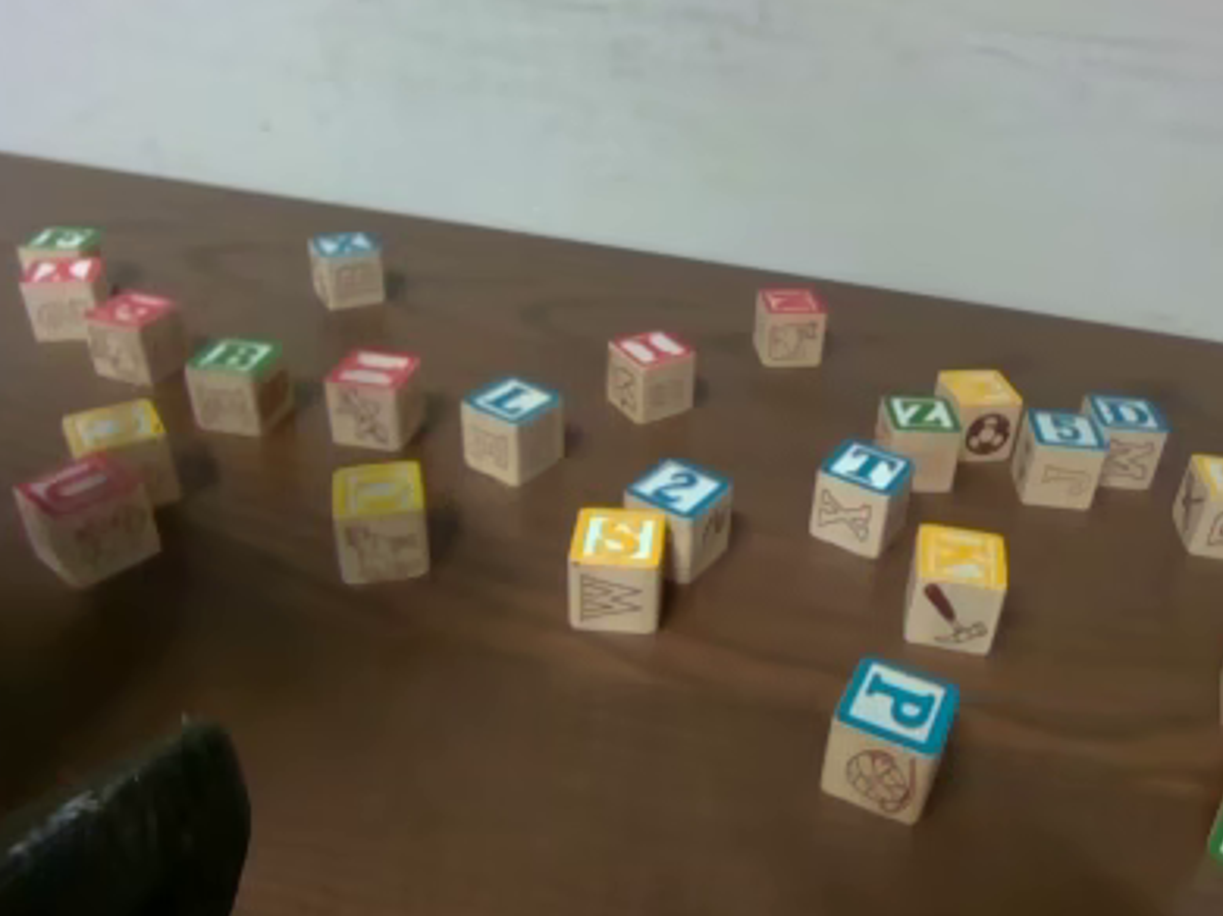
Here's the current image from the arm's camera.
the yellow-topped cube near (958, 591) - width: 32 millimetres
camera range to the yellow-topped cube near (958, 591): 341 millimetres
